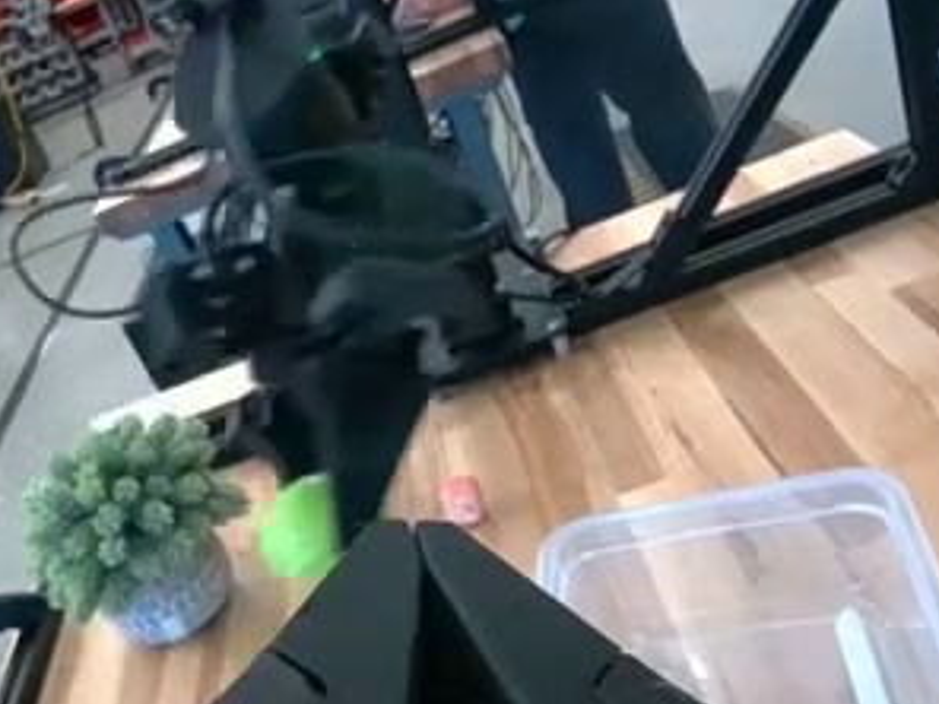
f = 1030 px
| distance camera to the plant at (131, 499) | 0.616 m. |
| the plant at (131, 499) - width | 0.129 m. |
